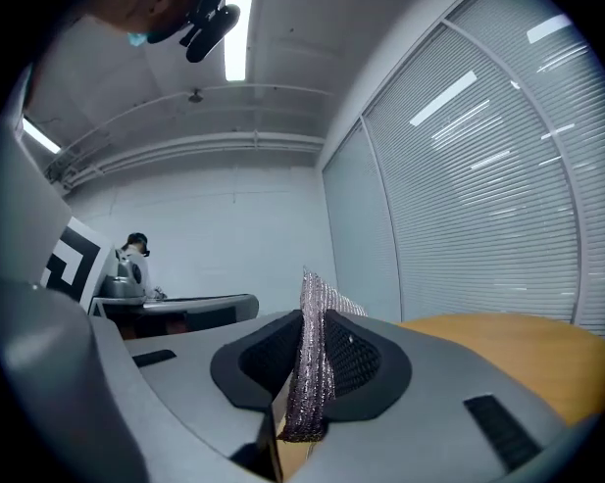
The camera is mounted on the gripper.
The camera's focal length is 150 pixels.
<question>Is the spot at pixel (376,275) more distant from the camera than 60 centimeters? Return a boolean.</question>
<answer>True</answer>
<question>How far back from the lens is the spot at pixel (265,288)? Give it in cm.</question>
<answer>The z-distance from the camera to the spot at pixel (265,288) is 196 centimeters.</answer>
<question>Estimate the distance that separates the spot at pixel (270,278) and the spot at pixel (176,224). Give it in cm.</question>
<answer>The distance separating the spot at pixel (270,278) and the spot at pixel (176,224) is roughly 159 centimeters.</answer>
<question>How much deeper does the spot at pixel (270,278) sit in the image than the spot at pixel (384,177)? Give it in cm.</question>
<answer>The extra depth of the spot at pixel (270,278) over the spot at pixel (384,177) is 101 centimeters.</answer>
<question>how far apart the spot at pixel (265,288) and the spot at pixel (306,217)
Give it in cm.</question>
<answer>The distance from the spot at pixel (265,288) to the spot at pixel (306,217) is 116 centimeters.</answer>
